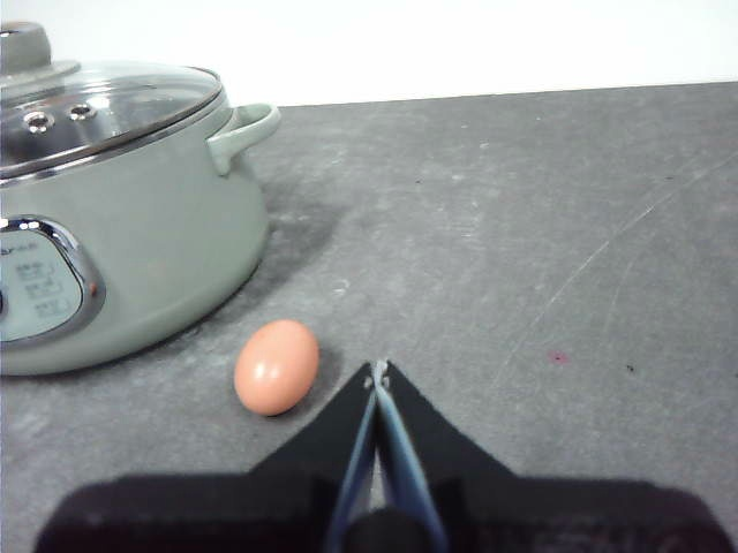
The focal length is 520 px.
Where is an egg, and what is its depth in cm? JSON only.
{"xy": [277, 365], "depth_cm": 27.6}
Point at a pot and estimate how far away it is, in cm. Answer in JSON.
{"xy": [105, 230], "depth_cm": 28.4}
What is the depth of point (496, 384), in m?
0.287
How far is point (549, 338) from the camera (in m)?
0.311
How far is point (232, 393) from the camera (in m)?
0.308
